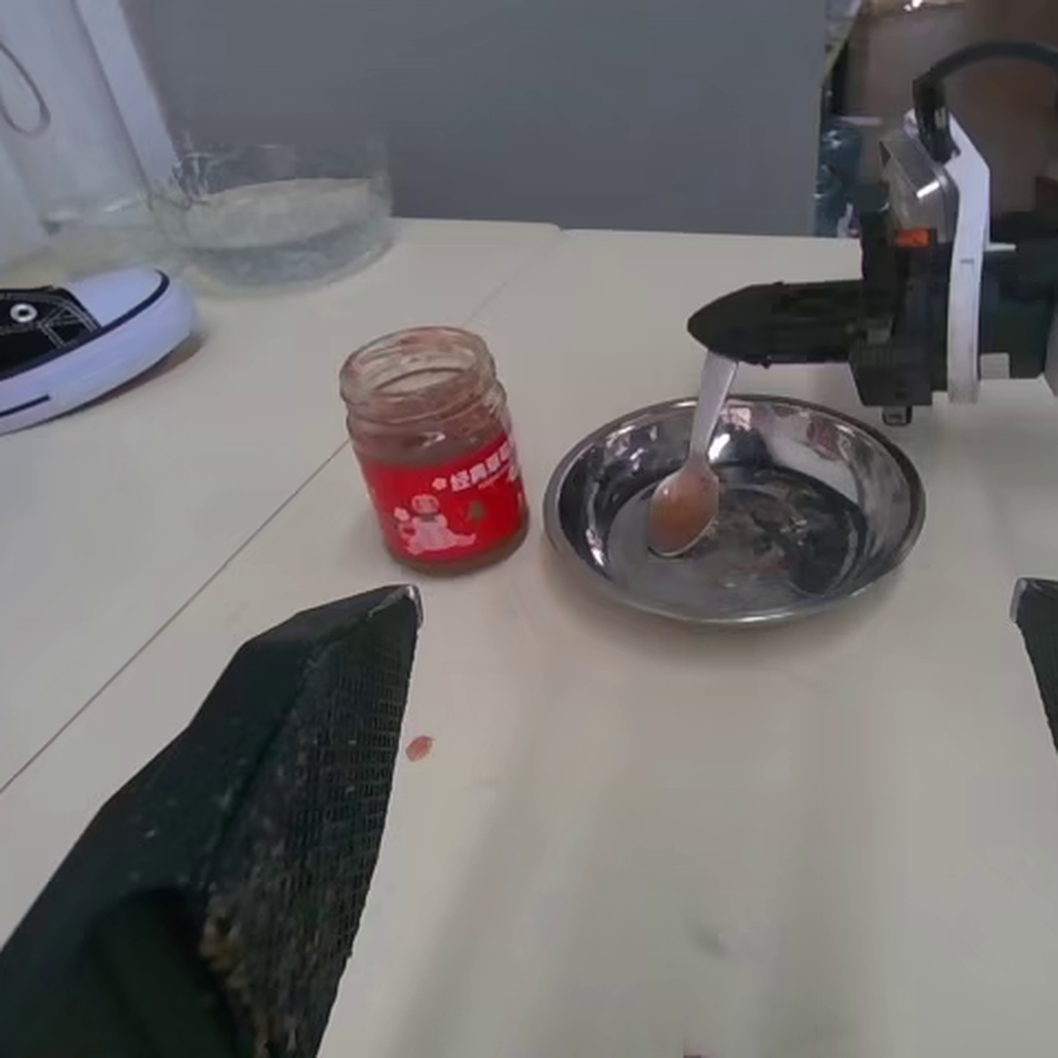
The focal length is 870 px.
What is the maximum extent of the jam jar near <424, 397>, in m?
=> 0.090 m or so.
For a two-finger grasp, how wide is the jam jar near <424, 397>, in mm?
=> I'd say 53 mm.
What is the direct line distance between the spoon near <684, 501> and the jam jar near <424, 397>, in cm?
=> Around 10.5 cm, point to point.
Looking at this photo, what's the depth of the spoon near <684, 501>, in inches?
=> Maybe 13.2 in.
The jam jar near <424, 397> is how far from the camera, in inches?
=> About 11.4 in.
